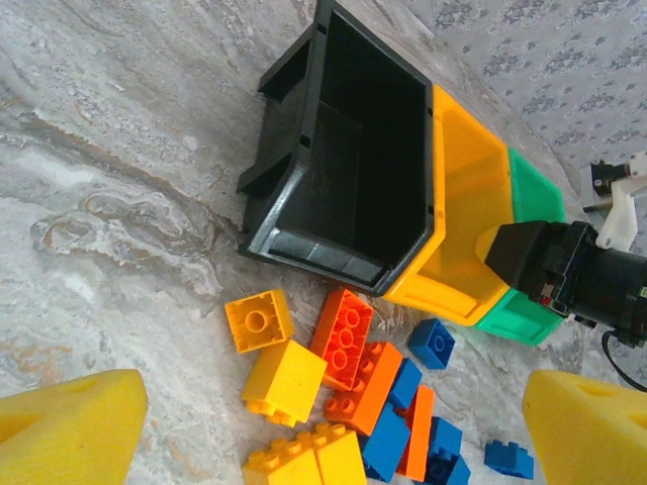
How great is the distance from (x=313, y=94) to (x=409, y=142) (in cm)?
9.8

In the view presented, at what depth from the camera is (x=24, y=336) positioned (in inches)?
7.29

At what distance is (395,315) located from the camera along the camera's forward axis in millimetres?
349

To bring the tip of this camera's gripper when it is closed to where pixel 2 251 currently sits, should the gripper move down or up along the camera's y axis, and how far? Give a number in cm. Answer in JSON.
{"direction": "up", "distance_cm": 3.1}

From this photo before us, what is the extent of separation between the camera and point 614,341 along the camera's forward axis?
0.670 meters

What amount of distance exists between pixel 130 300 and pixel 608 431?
0.717ft

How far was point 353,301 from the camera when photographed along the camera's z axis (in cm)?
29.3

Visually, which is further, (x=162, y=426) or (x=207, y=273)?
(x=207, y=273)

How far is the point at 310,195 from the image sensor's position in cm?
31.1

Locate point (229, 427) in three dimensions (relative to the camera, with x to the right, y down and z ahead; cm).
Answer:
(-5.9, 11.0, 23.5)

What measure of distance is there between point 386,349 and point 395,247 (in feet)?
0.251

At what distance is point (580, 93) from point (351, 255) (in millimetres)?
587

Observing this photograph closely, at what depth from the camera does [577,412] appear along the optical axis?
74 millimetres

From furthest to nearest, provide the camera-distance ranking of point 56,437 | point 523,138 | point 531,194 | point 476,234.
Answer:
point 523,138 → point 531,194 → point 476,234 → point 56,437

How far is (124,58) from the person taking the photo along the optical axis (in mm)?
252

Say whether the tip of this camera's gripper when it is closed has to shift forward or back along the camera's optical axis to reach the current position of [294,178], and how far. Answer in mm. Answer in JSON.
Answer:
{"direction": "forward", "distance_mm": 116}

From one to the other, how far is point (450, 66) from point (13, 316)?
0.561 metres

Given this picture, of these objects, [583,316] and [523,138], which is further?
[523,138]

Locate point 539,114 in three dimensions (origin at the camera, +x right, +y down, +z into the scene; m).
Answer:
(0.357, -0.218, 0.666)

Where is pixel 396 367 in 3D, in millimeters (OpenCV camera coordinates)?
(50, 91, 290)

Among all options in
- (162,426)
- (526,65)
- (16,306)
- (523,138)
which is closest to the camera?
(16,306)

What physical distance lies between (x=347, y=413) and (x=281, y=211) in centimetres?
14.2

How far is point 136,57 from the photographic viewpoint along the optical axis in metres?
0.257

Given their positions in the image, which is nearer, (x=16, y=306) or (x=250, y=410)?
(x=16, y=306)

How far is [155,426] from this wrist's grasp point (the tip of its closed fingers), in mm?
163

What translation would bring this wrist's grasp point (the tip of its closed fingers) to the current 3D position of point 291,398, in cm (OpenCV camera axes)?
(-2.3, 5.5, 13.7)

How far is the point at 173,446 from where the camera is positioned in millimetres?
213
